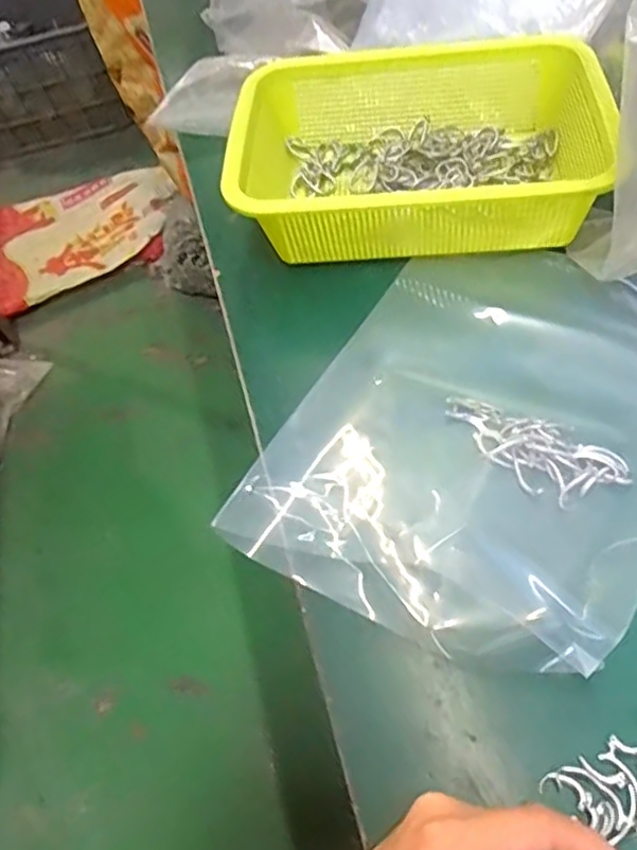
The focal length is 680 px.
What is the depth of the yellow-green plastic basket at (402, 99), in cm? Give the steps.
Edges: (221, 168), (618, 135)
Real size ≈ 30.1 cm
Size in pixels = √((618 − 221)² + (168 − 135)²) = 398 px
Depth = focal length × real size ÷ size in pixels = 680 × 30.1 ÷ 398 = 51.4 cm
